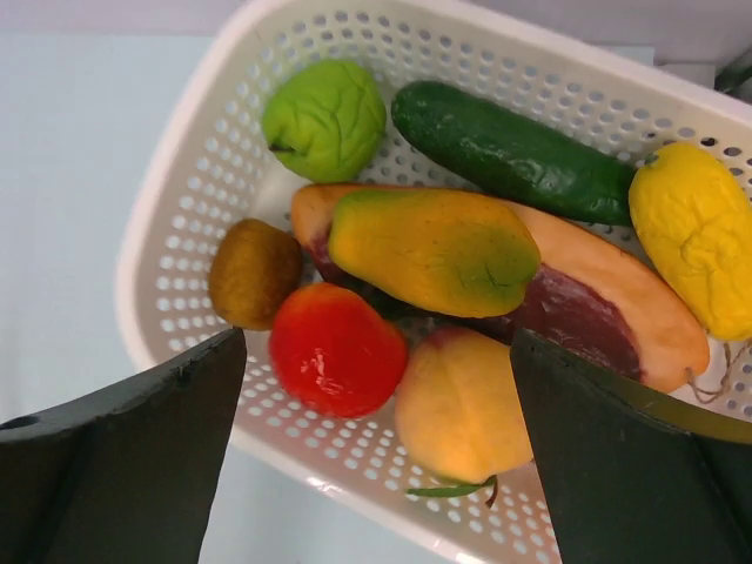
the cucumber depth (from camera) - 25 centimeters
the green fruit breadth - 7 centimeters
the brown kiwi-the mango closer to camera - The mango
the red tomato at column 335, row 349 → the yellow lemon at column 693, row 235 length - 19 centimeters
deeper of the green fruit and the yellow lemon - The green fruit
